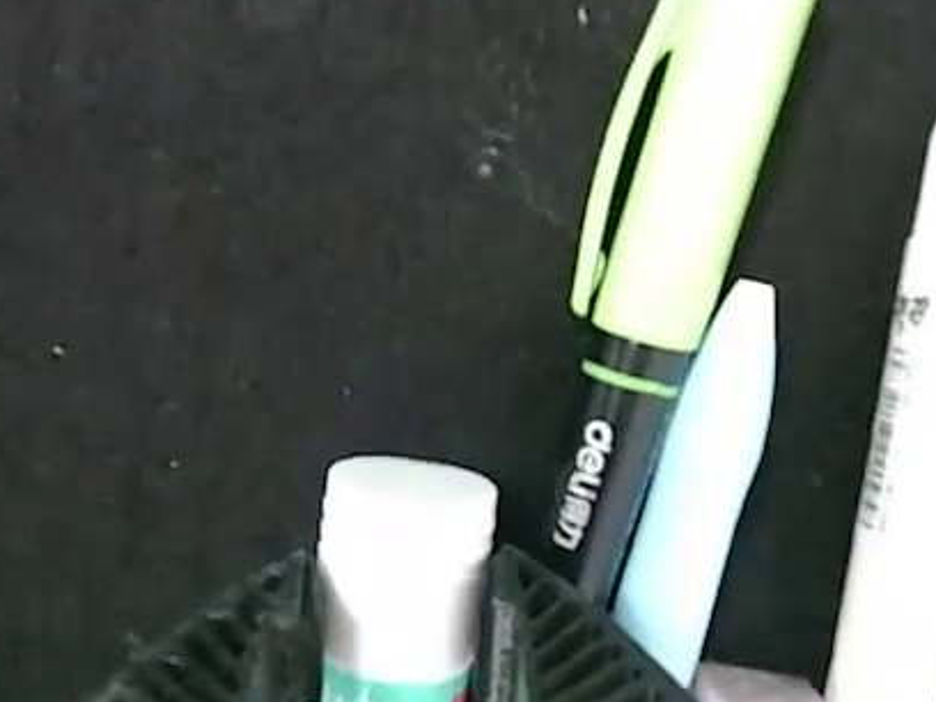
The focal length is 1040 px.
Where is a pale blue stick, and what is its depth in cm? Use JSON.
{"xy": [693, 492], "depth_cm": 12.8}
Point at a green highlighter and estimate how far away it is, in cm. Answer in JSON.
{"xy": [684, 193], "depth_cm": 11.7}
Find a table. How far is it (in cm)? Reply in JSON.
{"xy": [19, 193], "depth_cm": 13.0}
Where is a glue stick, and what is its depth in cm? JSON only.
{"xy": [395, 606], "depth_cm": 12.1}
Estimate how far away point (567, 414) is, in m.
0.134
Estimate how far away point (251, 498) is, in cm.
14.1
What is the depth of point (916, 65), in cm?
11.6
